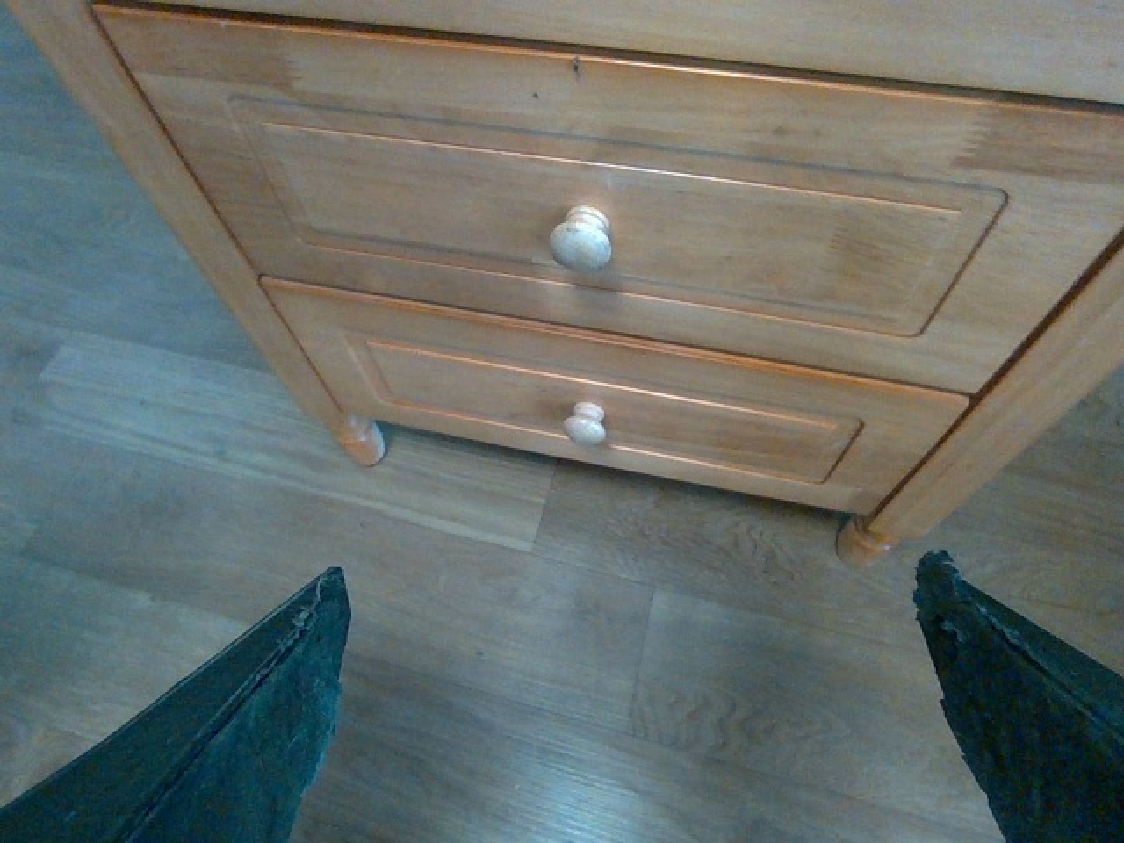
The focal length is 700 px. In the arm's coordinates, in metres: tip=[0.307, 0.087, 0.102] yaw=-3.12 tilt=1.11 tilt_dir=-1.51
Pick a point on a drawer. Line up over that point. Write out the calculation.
Drawer: pixel (699, 417)
Where the gripper would land: (611, 827)
Offset right in the image ~ 0.053 m
Offset up in the image ~ 0.191 m
Image right, in the arm's axes = (cos(yaw), sin(yaw)) = (cos(-3.12), sin(-3.12)) = (-1.000, -0.022)
Image up, in the arm's axes = (-sin(yaw), cos(yaw)) = (0.022, -1.000)
Move = offset right * image right + offset up * image up = 0.053 * (-1.000, -0.022) + 0.191 * (0.022, -1.000) = (-0.049, -0.192) m
New position = tip + move = (0.307, 0.087) + (-0.049, -0.192) = (0.258, -0.105) m
Distance to move = sqrt((-0.049)**2 + (-0.192)**2) = 0.198 m
Lined up before the move (within 0.02 m)? 0.198 >= 0.02, so no
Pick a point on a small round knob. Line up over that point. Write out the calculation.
Small round knob: pixel (580, 237)
Where the gripper would land: (611, 827)
Offset right in the image ~ -0.009 m
Offset up in the image ~ 0.177 m
Image right, in the arm's axes = (cos(yaw), sin(yaw)) = (cos(-3.12), sin(-3.12)) = (-1.000, -0.022)
Image up, in the arm's axes = (-sin(yaw), cos(yaw)) = (0.022, -1.000)
Move = offset right * image right + offset up * image up = -0.009 * (-1.000, -0.022) + 0.177 * (0.022, -1.000) = (0.013, -0.177) m
New position = tip + move = (0.307, 0.087) + (0.013, -0.177) = (0.320, -0.090) m
Distance to move = sqrt(0.013**2 + (-0.177)**2) = 0.177 m
Lined up before the move (within 0.02 m)? 0.177 >= 0.02, so no
